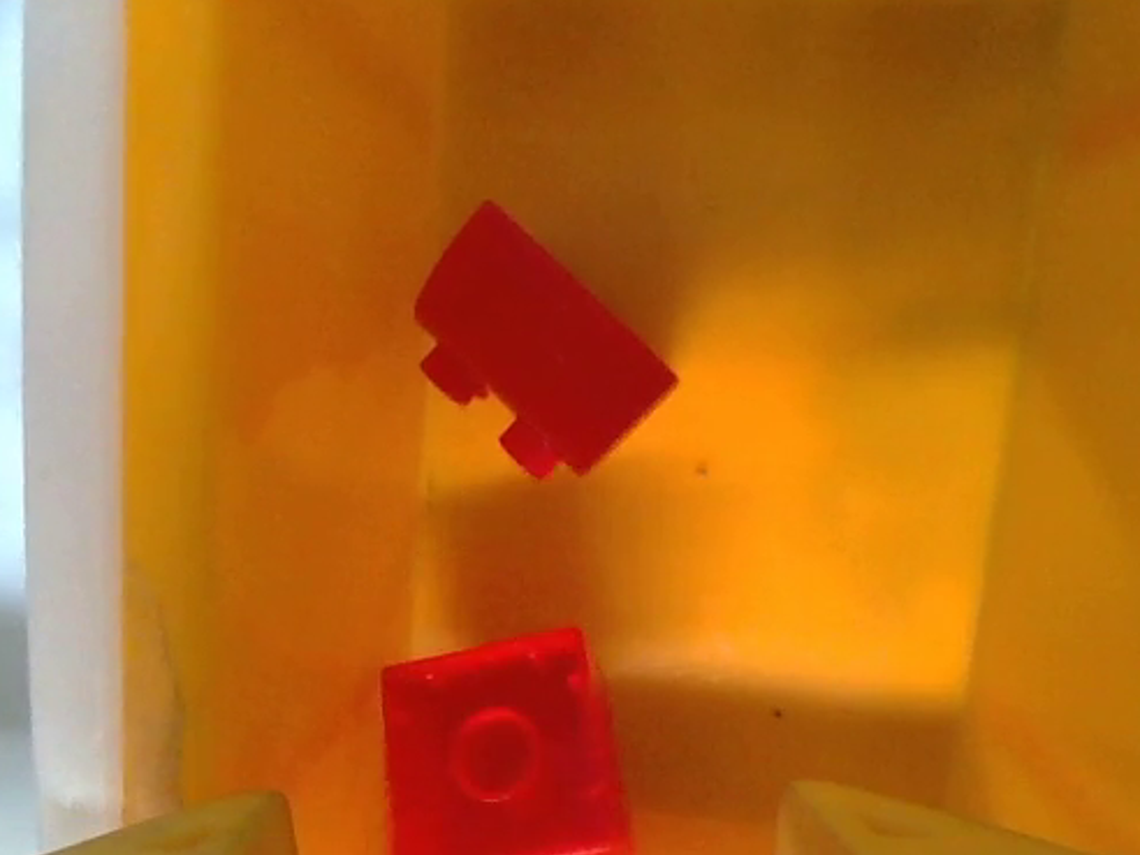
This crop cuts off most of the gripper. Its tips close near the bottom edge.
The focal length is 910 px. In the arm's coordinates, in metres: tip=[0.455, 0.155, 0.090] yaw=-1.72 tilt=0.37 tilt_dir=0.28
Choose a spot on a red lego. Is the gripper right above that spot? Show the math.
Red lego: at (524, 334)
Where the gripper would land: (569, 715)
Error right in the image ≈ -0.006 m
Error up in the image ≈ 0.052 m
Image right, in the arm's axes = (cos(yaw), sin(yaw)) = (cos(-1.72), sin(-1.72)) = (-0.149, -0.989)
Image up, in the arm's axes = (-sin(yaw), cos(yaw)) = (0.989, -0.149)
Move = error right · image right + error up · image up = -0.006 · (-0.149, -0.989) + 0.052 · (0.989, -0.149) = (0.052, -0.002) m
Target = tip + move = (0.455, 0.155) + (0.052, -0.002) = (0.507, 0.153) m
Distance to move = √(0.052² + (-0.002)²) = 0.052 m
Lined up (within 0.02 m)? 0.052 ≥ 0.02, so no
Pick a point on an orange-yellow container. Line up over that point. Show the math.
Orange-yellow container: at (916, 188)
Where the gripper would land: (569, 715)
Error right in the image ≈ 0.052 m
Error up in the image ≈ 0.076 m
Image right, in the arm's axes = (cos(yaw), sin(yaw)) = (cos(-1.72), sin(-1.72)) = (-0.149, -0.989)
Image up, in the arm's axes = (-sin(yaw), cos(yaw)) = (0.989, -0.149)
Move = error right · image right + error up · image up = 0.052 · (-0.149, -0.989) + 0.076 · (0.989, -0.149) = (0.067, -0.063) m
Target = tip + move = (0.455, 0.155) + (0.067, -0.063) = (0.522, 0.092) m
Distance to move = √(0.067² + (-0.063)²) = 0.092 m
Lined up to begin with (within 0.02 m)? 0.092 ≥ 0.02, so no
